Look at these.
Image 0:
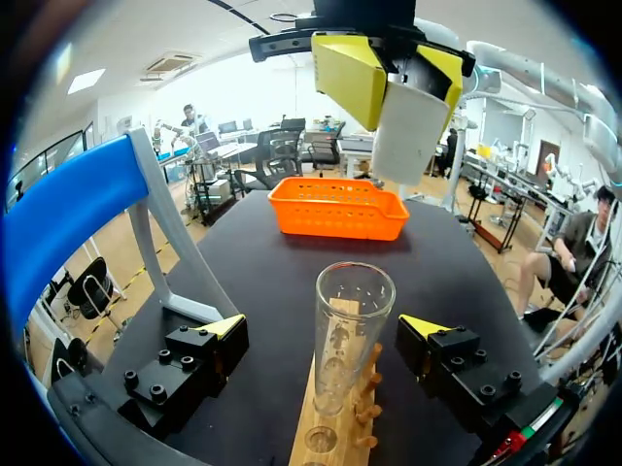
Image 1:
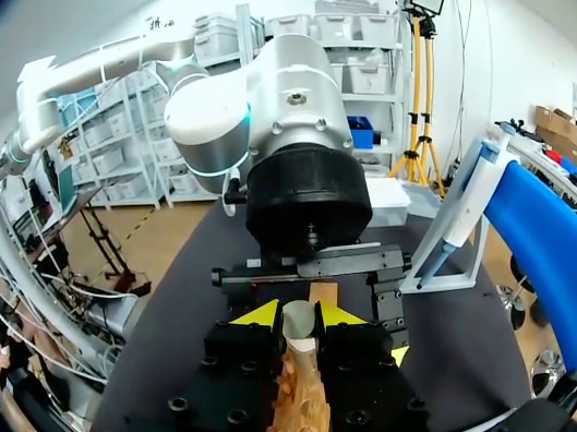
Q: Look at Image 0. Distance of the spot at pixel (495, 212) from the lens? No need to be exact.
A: 263 cm
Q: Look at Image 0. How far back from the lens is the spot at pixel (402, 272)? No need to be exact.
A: 36 cm
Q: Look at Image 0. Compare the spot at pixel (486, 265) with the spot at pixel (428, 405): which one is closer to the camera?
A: the spot at pixel (428, 405)
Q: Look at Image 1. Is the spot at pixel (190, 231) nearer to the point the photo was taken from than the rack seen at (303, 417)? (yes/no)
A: no
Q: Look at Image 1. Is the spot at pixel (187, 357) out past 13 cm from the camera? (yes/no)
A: yes
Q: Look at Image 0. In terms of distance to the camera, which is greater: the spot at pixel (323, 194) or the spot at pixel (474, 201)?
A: the spot at pixel (474, 201)
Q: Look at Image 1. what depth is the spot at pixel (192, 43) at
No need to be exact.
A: 41 cm
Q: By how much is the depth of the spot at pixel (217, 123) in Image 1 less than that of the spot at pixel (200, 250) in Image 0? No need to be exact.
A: 18 cm
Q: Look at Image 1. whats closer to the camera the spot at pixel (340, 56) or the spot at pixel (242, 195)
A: the spot at pixel (242, 195)
